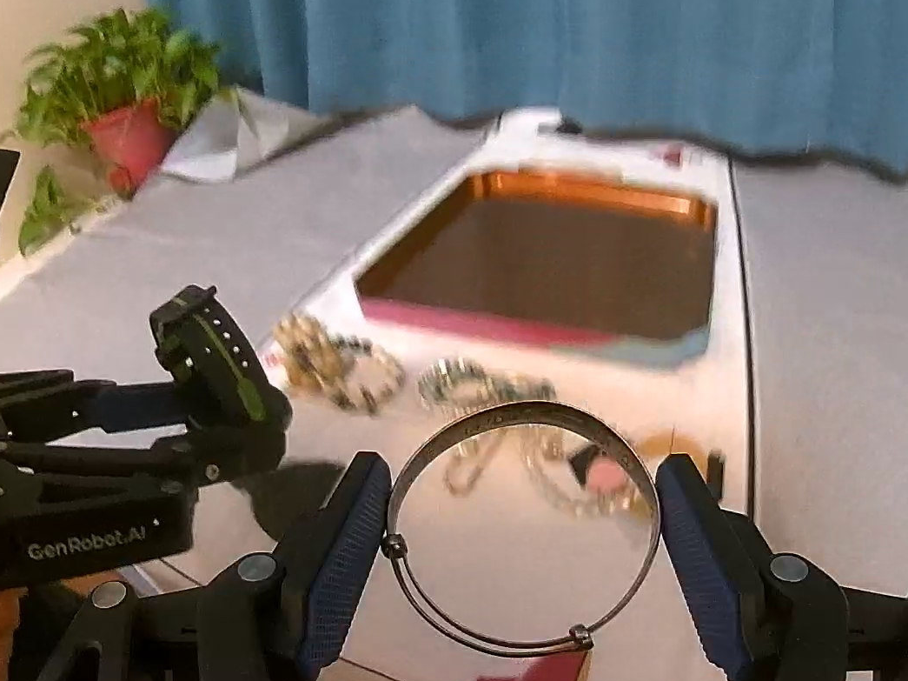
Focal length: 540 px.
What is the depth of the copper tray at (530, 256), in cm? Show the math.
Actual span ≈ 25.8 cm
Edge pixels: (392, 246), (711, 269)
Span in the image = √((711 − 392)² + (269 − 246)²) = 320 px
Distance from the camera = focal length × actual span ÷ span in the image = 540 × 25.8 ÷ 320 = 43.5 cm
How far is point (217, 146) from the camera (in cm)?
68.1
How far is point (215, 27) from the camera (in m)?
0.69
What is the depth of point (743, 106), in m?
0.54
